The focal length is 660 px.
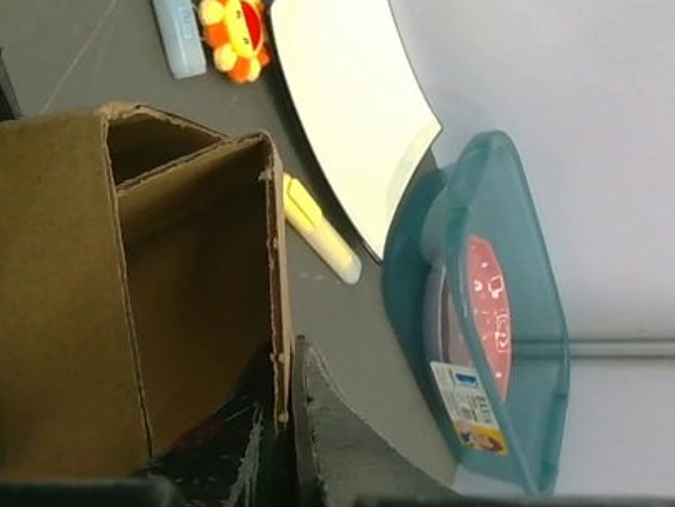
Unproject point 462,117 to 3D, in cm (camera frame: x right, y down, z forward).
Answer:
(13.2, -14.4, 70.4)

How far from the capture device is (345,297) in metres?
0.519

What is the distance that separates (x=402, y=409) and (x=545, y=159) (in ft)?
1.021

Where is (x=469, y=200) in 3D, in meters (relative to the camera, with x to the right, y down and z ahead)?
(0.109, -0.043, 0.550)

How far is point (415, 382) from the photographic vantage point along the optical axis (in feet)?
2.027

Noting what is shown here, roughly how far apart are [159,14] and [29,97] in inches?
3.96

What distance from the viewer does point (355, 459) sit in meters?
0.082

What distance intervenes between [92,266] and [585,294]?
0.781 m

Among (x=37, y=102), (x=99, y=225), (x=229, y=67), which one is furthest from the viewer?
(x=229, y=67)

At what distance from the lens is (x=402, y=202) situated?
23.53 inches

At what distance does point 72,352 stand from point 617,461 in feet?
2.403

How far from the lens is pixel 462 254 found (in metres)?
0.520

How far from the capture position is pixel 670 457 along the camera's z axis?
0.691 meters

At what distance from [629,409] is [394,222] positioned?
0.393 metres

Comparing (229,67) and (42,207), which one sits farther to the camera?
(229,67)

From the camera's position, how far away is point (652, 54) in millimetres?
600

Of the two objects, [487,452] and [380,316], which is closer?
[380,316]

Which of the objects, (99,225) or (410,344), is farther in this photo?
(410,344)

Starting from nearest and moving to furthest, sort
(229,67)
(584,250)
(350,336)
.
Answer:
(229,67), (350,336), (584,250)

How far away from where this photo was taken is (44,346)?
0.098m

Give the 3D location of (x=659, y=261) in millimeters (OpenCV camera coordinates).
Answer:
(355, 9, 736)

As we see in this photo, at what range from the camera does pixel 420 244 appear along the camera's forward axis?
0.587 m

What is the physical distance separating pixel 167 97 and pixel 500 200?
43.0 centimetres
